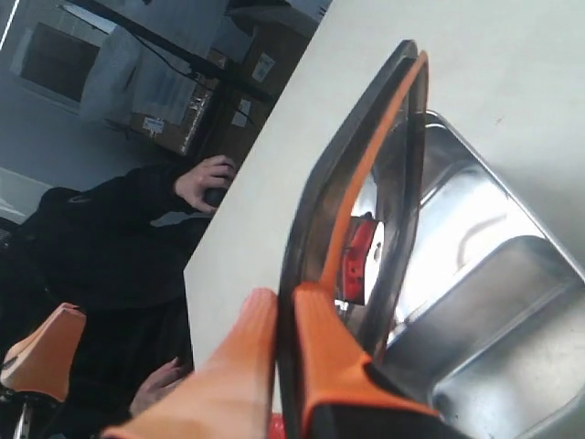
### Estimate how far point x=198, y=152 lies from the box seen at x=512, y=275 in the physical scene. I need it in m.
about 1.859 m

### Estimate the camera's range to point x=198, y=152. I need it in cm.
about 200.7 cm

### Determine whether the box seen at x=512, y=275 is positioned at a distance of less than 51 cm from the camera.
yep

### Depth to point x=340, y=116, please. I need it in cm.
about 58.0 cm

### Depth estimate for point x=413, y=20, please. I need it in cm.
about 51.6 cm

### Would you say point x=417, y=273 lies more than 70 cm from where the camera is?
nope

